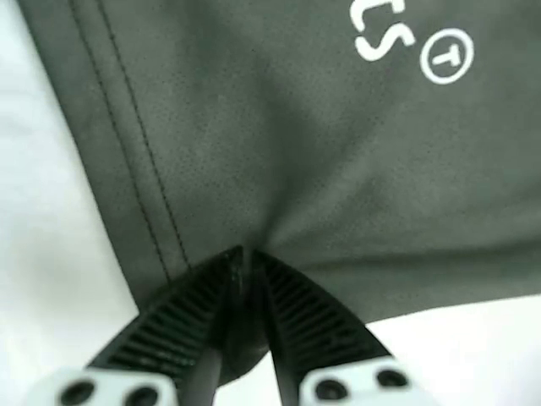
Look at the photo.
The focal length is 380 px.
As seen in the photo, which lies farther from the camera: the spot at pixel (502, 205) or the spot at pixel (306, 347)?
the spot at pixel (502, 205)
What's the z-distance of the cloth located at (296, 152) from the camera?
approximately 0.110 m
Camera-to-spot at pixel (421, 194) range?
approximately 0.114 m
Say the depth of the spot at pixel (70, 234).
approximately 0.118 m
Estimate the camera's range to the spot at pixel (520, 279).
approximately 0.120 m
